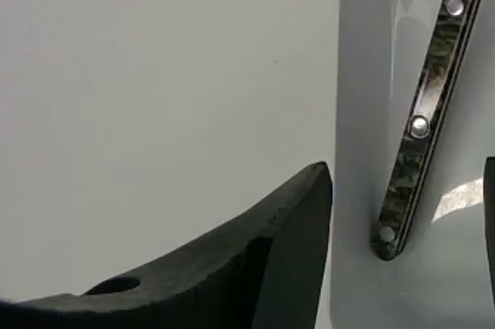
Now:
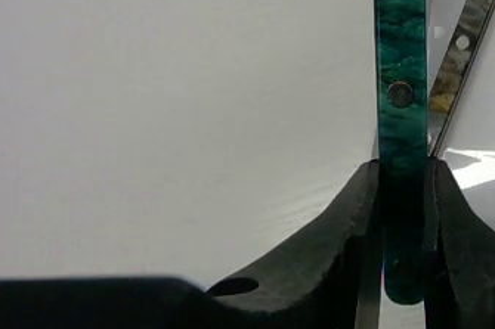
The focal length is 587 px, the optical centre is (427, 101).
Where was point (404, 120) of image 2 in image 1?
moved
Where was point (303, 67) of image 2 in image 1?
[264, 153]
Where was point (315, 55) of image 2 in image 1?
[275, 139]
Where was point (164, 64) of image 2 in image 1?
[127, 158]
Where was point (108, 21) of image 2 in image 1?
[69, 116]
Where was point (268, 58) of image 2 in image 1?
[228, 145]
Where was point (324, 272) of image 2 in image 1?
on the gripper
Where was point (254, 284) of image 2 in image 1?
on the gripper
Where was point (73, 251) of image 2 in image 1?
out of view
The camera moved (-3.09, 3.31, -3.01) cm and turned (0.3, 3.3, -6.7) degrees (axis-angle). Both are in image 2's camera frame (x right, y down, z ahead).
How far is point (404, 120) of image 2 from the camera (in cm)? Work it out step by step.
Same point in image 1: it moved, so can't triangulate
Estimated depth ≈ 13.9 cm
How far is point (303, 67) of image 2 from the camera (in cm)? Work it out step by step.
Same point in image 1: (264, 153)
Lens distortion: small
Without the rotation = (264, 153) rotated by (-0.3, -3.3, 6.7) degrees = (222, 135)
Shift in x = 222 - 303 = -81 px
Pixels from centre = 222 - 427 = -205 px
Depth = (focal length · move right - pixels from centre · move ahead) / shift = (587 · (-3.09) - (-205) · (-3.01)) / (-81) = (-1813.83 - 617.05) / (-81) = -2430.88 / (-81) = 30.0 cm
